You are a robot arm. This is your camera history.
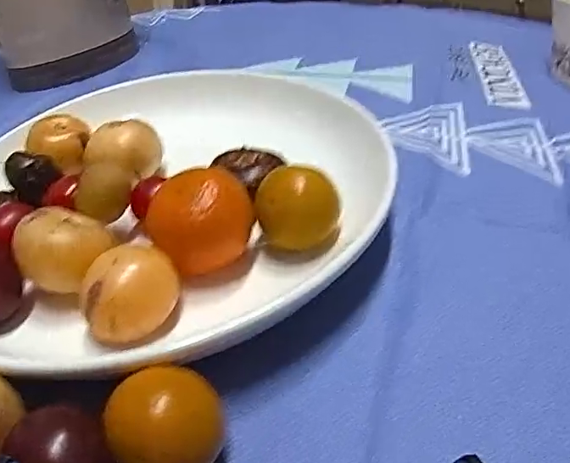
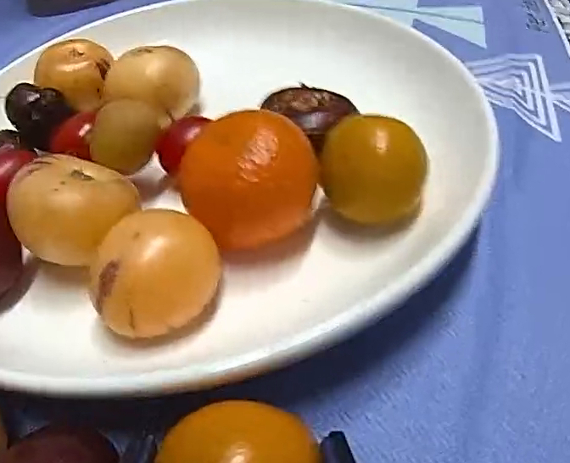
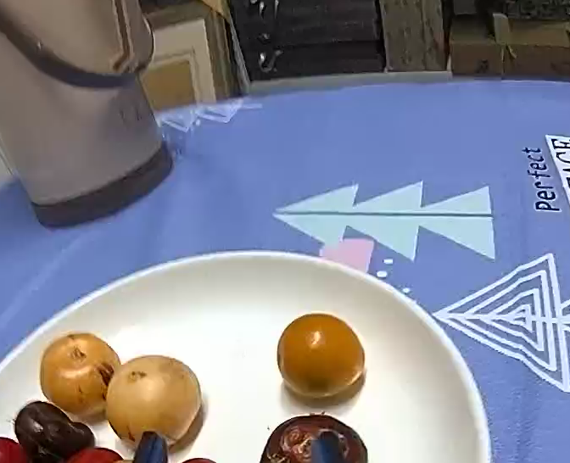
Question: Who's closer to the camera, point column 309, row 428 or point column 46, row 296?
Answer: point column 309, row 428

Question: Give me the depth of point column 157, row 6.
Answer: approx. 1.345 m

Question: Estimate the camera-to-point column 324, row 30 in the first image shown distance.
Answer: approx. 0.555 m

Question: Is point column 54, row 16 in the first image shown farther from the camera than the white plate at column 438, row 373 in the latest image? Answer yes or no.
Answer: yes

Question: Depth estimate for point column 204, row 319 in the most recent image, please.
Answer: approx. 0.288 m

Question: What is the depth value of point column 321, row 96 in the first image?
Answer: approx. 0.309 m

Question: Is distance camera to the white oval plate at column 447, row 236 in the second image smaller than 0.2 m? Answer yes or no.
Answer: yes

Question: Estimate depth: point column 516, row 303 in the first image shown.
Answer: approx. 0.210 m

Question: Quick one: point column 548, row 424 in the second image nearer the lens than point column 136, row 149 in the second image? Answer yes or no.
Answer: yes

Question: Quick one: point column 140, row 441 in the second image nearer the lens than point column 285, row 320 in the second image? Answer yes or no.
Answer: yes

